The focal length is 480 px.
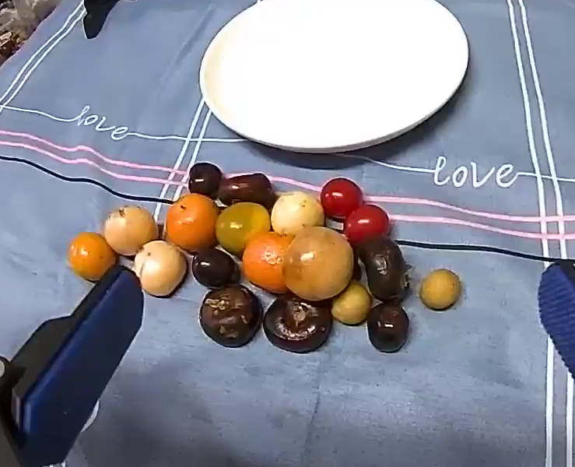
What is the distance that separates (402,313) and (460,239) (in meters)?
0.08

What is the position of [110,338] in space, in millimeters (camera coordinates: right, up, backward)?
(-40, -25, -102)

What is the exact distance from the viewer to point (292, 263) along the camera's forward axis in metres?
0.29

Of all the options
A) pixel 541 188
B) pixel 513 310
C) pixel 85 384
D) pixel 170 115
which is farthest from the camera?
pixel 170 115

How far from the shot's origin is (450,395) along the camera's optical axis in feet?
0.89

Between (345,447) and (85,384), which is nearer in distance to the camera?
(85,384)

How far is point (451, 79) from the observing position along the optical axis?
0.38 meters

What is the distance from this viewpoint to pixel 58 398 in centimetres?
8.0

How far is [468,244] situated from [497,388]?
0.11 m

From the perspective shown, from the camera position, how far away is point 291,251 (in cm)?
29.0

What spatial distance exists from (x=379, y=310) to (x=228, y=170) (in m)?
0.19

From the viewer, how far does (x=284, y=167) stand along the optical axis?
397mm

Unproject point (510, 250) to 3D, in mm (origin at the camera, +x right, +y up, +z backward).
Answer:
(154, -17, -310)

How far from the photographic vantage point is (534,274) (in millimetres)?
295

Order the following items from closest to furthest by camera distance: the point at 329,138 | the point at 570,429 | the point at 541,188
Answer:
1. the point at 570,429
2. the point at 541,188
3. the point at 329,138

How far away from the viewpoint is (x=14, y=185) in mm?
445

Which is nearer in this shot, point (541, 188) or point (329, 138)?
point (541, 188)

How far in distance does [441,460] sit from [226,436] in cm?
13.0

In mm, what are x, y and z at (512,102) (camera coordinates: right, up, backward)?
(196, 109, -373)

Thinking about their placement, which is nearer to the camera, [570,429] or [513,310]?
[570,429]

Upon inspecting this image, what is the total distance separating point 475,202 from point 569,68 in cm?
17.9

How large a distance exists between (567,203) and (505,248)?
6.3 centimetres

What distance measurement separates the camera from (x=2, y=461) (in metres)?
0.06
